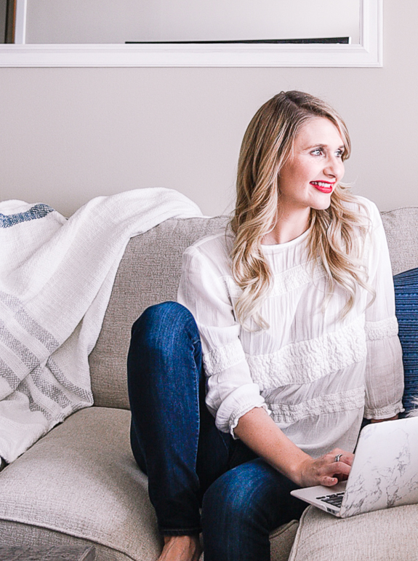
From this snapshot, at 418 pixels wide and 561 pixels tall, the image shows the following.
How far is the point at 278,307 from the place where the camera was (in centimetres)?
174

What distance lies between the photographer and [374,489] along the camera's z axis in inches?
54.3

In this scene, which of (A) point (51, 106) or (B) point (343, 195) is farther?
(A) point (51, 106)

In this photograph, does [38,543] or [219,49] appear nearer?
[38,543]

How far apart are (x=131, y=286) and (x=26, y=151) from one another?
0.68 meters

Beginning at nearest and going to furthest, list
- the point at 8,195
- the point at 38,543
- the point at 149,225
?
1. the point at 38,543
2. the point at 149,225
3. the point at 8,195

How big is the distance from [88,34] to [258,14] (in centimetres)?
50

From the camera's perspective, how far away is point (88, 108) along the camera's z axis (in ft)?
8.70

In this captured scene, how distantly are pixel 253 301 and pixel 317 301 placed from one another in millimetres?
128

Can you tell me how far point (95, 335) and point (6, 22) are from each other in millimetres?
1035

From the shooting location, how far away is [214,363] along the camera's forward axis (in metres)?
1.68

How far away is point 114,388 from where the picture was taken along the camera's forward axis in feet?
7.36

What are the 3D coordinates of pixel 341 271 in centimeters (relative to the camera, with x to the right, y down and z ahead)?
(25, -2, 172)

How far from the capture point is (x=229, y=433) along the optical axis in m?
1.70

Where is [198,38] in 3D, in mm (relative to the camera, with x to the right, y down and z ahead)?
(-33, -703, 2580)

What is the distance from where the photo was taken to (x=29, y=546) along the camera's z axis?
1508 millimetres

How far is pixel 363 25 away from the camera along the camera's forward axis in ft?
8.19

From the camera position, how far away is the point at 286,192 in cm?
175

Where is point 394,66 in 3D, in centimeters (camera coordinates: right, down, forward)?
(53, -62, 253)

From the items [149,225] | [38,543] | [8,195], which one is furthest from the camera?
[8,195]

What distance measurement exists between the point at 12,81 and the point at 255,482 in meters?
1.59

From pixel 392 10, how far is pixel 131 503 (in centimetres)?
159

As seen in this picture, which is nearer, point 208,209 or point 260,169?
point 260,169
